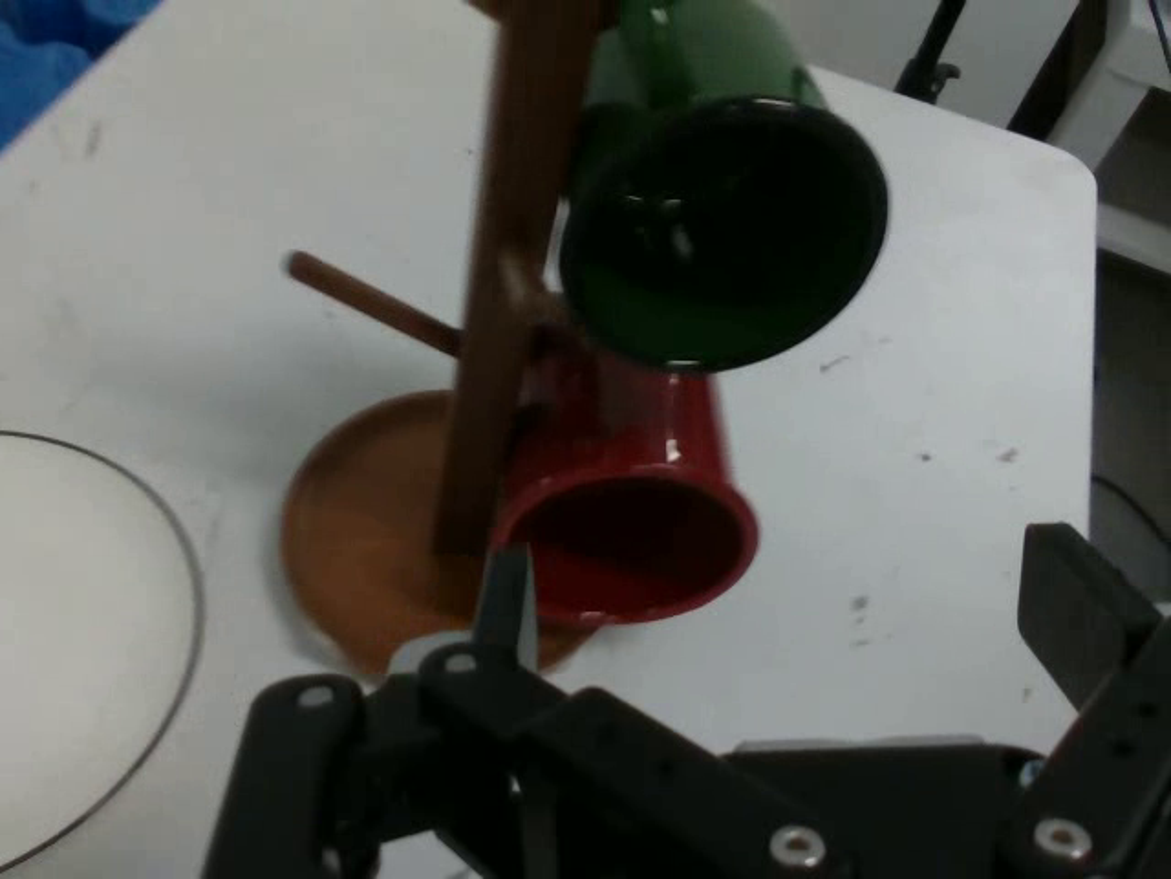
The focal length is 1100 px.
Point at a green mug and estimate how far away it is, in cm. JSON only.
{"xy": [725, 227], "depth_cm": 35.2}
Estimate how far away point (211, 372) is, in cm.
51.3
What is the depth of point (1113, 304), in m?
1.449
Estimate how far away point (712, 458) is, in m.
0.372
